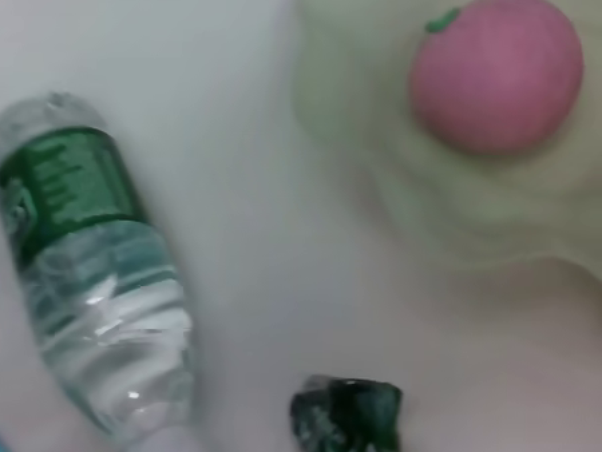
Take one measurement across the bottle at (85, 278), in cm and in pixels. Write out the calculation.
Real span ≈ 5.8 cm
Edge pixels: (24, 296), (171, 255)
Apparent span = √((171 − 24)² + (296 − 255)²) = 153 px
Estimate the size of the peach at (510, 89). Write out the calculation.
Real span ≈ 5.8 cm
Edge pixels: (454, 20), (548, 137)
Apparent span = √((548 − 454)² + (137 − 20)²) = 150 px
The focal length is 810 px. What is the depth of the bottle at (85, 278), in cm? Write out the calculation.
Depth = focal length × real span / apparent span = 810 × 5.8 / 153 = 30.7 cm
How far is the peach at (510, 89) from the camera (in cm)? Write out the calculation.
Depth = focal length × real span / apparent span = 810 × 5.8 / 150 = 31.3 cm
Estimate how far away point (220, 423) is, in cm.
31.2
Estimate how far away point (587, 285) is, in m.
0.308
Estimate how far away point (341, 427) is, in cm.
27.8
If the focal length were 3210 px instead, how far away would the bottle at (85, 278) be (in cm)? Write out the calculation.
Depth = focal length × real span / apparent span = 3210 × 5.8 / 153 = 121.7 cm
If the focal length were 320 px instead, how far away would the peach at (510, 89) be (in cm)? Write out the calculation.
Depth = focal length × real span / apparent span = 320 × 5.8 / 150 = 12.4 cm
